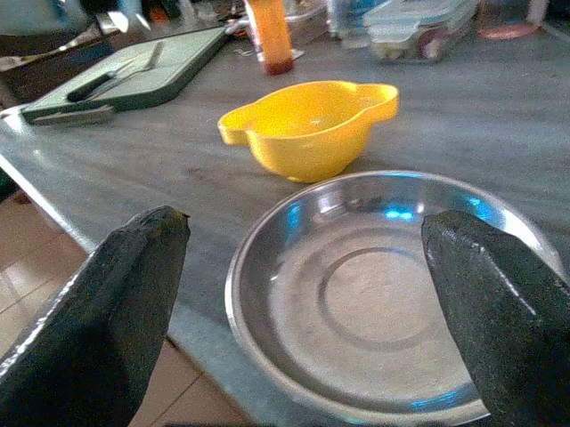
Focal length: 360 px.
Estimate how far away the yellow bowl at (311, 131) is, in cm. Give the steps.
Actual size ≈ 11.4 cm
Edges: (251, 146), (397, 110)
Apparent size = √((397 - 251)² + (146 - 110)²) = 150 px
Distance = focal length · actual size / apparent size = 360 · 11.4 / 150 = 27.4 cm
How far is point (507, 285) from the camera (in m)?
0.06
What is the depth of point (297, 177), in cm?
28.2
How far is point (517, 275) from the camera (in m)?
0.06
